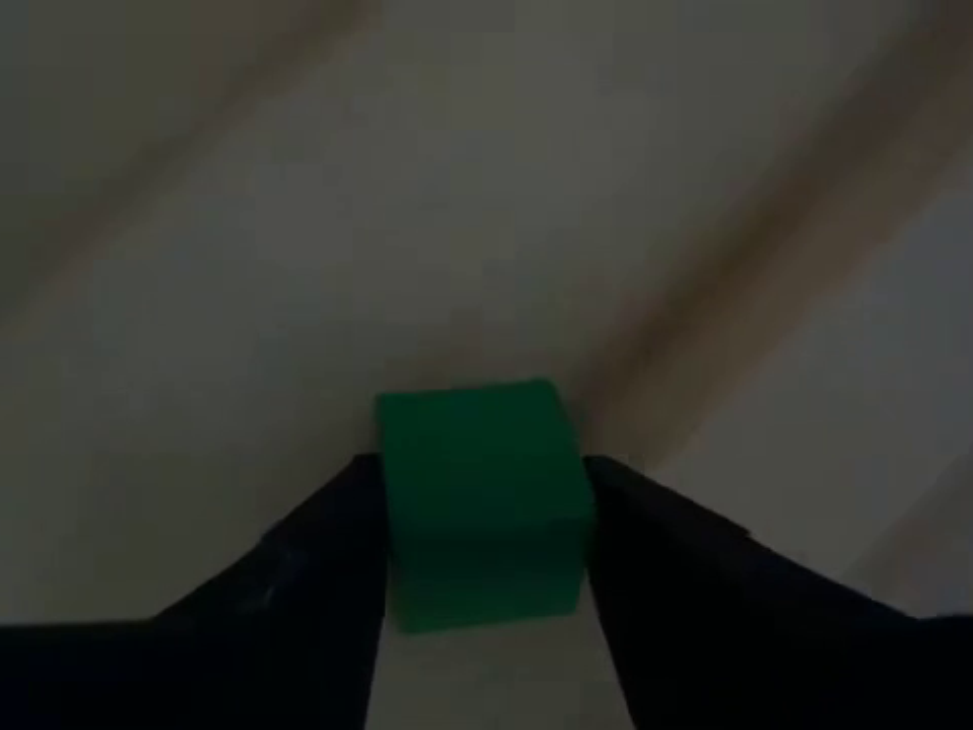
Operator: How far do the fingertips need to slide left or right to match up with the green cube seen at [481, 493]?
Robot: 0.2 centimeters to the left
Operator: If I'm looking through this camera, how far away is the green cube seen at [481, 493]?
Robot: 9.5 centimeters
